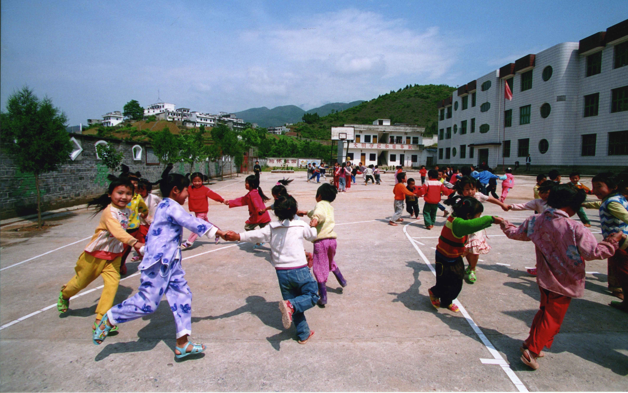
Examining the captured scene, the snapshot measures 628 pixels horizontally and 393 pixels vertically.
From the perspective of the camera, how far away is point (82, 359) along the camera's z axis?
10.0ft

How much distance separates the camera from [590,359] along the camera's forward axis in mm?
3037

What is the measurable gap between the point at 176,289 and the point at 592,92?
127ft

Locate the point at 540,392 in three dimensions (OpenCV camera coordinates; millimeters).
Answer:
(1779, 1541, 2588)

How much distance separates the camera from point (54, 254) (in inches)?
265

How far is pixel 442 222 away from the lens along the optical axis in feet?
31.7

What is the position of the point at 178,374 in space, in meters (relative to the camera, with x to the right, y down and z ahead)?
(-1.16, 1.53, 2.83)

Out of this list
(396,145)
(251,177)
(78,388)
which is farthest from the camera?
(396,145)

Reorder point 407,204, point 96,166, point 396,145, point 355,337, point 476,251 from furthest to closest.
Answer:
1. point 396,145
2. point 96,166
3. point 407,204
4. point 476,251
5. point 355,337

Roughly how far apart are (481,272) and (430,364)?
3.00 metres

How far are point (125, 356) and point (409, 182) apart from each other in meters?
7.97

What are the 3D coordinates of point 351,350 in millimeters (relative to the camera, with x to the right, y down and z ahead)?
(364, 1475, 3160)

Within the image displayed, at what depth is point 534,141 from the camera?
1353 inches

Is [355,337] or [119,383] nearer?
[119,383]

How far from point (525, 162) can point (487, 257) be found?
35970mm

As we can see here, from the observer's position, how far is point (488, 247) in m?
5.11

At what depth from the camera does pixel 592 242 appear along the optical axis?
2781mm

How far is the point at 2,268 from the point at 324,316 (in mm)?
5962

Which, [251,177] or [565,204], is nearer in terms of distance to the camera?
[565,204]

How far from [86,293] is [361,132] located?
210ft

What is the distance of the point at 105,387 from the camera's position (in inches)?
105

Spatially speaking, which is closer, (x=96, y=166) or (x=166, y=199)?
(x=166, y=199)

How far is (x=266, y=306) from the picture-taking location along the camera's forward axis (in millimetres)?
4156
